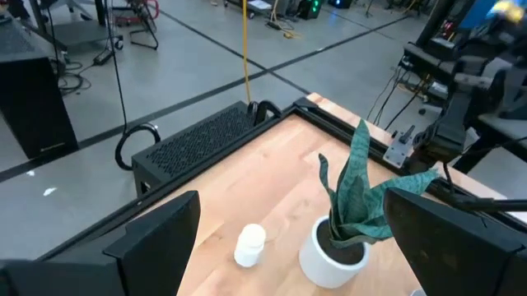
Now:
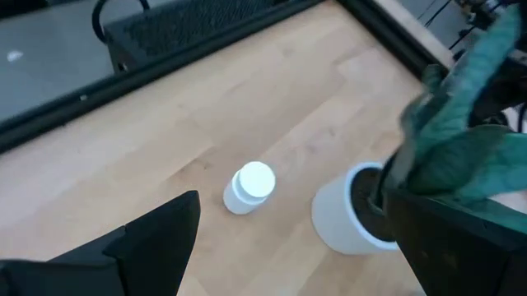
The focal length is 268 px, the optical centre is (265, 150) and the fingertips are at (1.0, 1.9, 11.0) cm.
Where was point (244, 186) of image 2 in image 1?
[244, 241]
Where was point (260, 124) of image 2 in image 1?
[253, 205]
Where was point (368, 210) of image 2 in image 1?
[332, 246]
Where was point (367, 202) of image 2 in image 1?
[330, 241]
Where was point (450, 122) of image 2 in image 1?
[348, 182]
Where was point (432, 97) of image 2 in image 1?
[344, 166]
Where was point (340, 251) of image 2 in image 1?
[325, 286]
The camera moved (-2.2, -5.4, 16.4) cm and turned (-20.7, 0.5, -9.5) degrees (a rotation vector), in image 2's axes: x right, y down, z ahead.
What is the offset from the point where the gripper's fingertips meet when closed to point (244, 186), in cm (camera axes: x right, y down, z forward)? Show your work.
In image 1: (244, 241)
Lens distortion: small
With the camera's turn undone = (244, 241) rotated by (20.7, -0.5, 9.5) degrees = (237, 137)
Shift in y = 137 - 186 = -49 px
Pixels from centre = 137 - 150 = -13 px
Depth = (focal length * move down - pixels from centre * move ahead) / shift = (268 * (-5.4) - (-13) * 16.4) / (-49) = (-1447.2 - (-213.2)) / (-49) = -1234 / (-49) = 25.2 cm
Right of the camera = (x - centre x) * depth / focal length = (244 - 265) * 25.2 / 268 = -2.0 cm
Down from the camera = (y - centre y) * depth / focal length = (186 - 150) * 25.2 / 268 = 3.4 cm
Offset = (right, down, depth) - fingertips = (-2.0, 3.4, 25.2) - (1.0, 1.9, 11.0) = (-3.0, 1.5, 14.2) cm
Between the fingers? no
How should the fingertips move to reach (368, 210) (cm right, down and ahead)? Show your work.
In image 1: (332, 246)
Lens distortion: small
With the camera's turn undone = (332, 246) rotated by (20.7, -0.5, 9.5) degrees = (317, 154)
Shift in y = 154 - 210 = -56 px
Pixels from centre = 154 - 150 = 4 px
Depth = (focal length * move down - pixels from centre * move ahead) / shift = (268 * (-5.4) - 4 * 16.4) / (-56) = (-1447.2 - 65.6) / (-56) = -1512.8 / (-56) = 27.0 cm
Right of the camera = (x - centre x) * depth / focal length = (368 - 265) * 27.0 / 268 = 10.4 cm
Down from the camera = (y - centre y) * depth / focal length = (210 - 150) * 27.0 / 268 = 6.0 cm
Offset = (right, down, depth) - fingertips = (10.4, 6.0, 27.0) - (1.0, 1.9, 11.0) = (9.4, 4.1, 16.0) cm
Between the fingers? no
